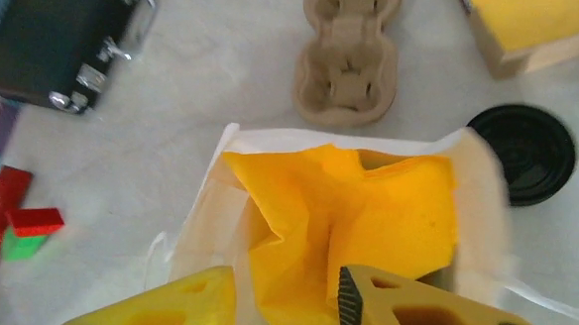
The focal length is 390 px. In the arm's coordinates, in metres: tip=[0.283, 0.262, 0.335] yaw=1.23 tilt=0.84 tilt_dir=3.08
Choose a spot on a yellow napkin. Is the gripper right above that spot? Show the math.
Yellow napkin: at (329, 213)
Where the gripper would land: (382, 279)
Gap right in the image ≈ -0.028 m
Gap up in the image ≈ 0.049 m
Image right, in the arm's axes = (cos(yaw), sin(yaw)) = (cos(1.23), sin(1.23)) = (0.334, 0.942)
Image up, in the arm's axes = (-sin(yaw), cos(yaw)) = (-0.942, 0.334)
Move = gap right × image right + gap up × image up = -0.028 × (0.334, 0.942) + 0.049 × (-0.942, 0.334) = (-0.056, -0.010) m
Goal = tip + move = (0.283, 0.262) + (-0.056, -0.010) = (0.227, 0.252) m
Distance to move = √((-0.056)² + (-0.010)²) = 0.057 m
Lined up (within 0.02 m)? 0.057 ≥ 0.02, so no
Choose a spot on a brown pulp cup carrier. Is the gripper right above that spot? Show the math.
Brown pulp cup carrier: at (344, 86)
Where the gripper would land: (382, 279)
Gap right in the image ≈ -0.022 m
Gap up in the image ≈ 0.206 m
Image right, in the arm's axes = (cos(yaw), sin(yaw)) = (cos(1.23), sin(1.23)) = (0.334, 0.942)
Image up, in the arm's axes = (-sin(yaw), cos(yaw)) = (-0.942, 0.334)
Move = gap right × image right + gap up × image up = -0.022 × (0.334, 0.942) + 0.206 × (-0.942, 0.334) = (-0.201, 0.048) m
Goal = tip + move = (0.283, 0.262) + (-0.201, 0.048) = (0.082, 0.310) m
Distance to move = √((-0.201)² + 0.048²) = 0.207 m
Lined up (within 0.02 m)? 0.207 ≥ 0.02, so no
